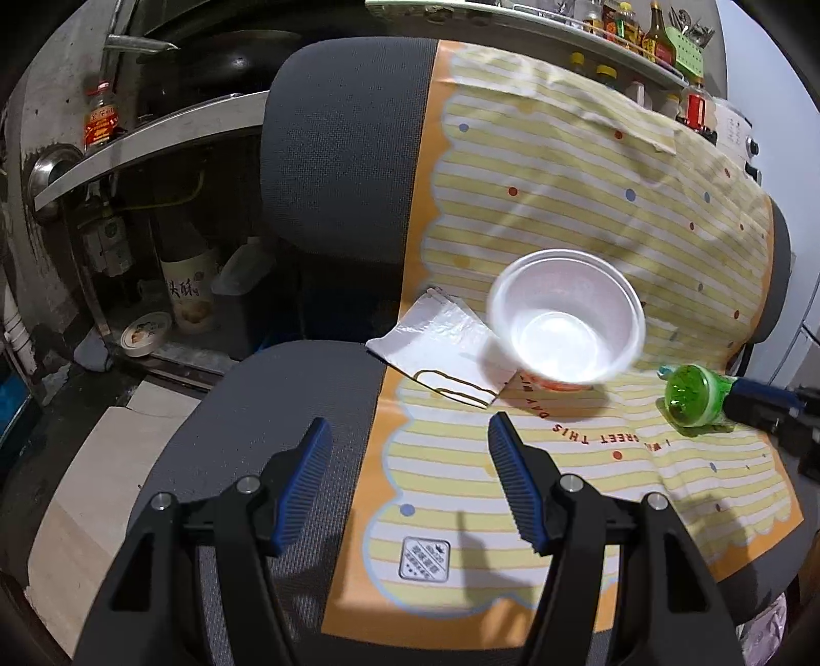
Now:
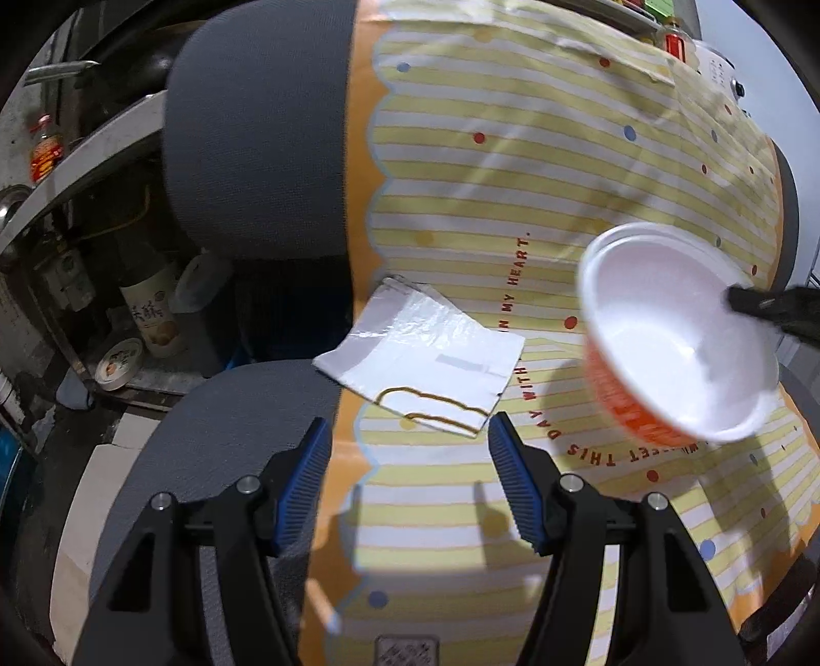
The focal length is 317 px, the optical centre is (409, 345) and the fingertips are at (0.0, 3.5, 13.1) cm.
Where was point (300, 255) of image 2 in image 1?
[364, 260]
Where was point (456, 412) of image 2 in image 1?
[472, 391]
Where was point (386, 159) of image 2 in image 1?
[442, 198]
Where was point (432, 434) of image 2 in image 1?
[454, 403]
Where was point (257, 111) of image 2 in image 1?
[344, 139]
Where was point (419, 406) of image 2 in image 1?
[445, 384]
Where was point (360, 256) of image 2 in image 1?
[411, 268]
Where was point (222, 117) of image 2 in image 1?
[314, 135]
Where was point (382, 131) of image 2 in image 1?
[441, 177]
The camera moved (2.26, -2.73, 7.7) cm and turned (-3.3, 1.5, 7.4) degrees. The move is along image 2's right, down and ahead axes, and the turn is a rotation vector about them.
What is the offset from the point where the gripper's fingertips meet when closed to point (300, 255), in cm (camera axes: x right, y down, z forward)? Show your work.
In image 1: (364, 260)
Lens distortion: too large to triangulate
Estimated depth ≈ 24.7 cm
Right of the camera ≈ -9.1 cm
Down from the camera ≈ -7.5 cm
Offset = (right, down, depth) - fingertips = (-9.1, -7.5, 24.7) - (0.0, 3.5, 13.1) = (-9.1, -11.0, 11.6) cm
Is that point where the fingertips would close? no
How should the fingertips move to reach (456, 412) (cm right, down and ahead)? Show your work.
In image 1: (472, 391)
Lens distortion: small
Without the rotation = (472, 391) rotated by (3.3, -1.5, -7.4) degrees = (467, 365)
Parallax in y = 365 - 412 = -47 px
Pixels from centre = 365 - 345 = 20 px
Depth = (focal length * move down - pixels from centre * move ahead) / parallax = (317 * (-2.73) - 20 * 7.7) / (-47) = (-865.41 - 154) / (-47) = -1019.41 / (-47) = 21.7 cm
Right of the camera = (x - centre x) * depth / focal length = (456 - 409) * 21.7 / 317 = 3.2 cm
Down from the camera = (y - centre y) * depth / focal length = (412 - 345) * 21.7 / 317 = 4.6 cm
Offset = (right, down, depth) - fingertips = (3.2, 4.6, 21.7) - (0.0, 3.5, 13.1) = (3.2, 1.1, 8.6) cm
Is that point where the fingertips would close? no
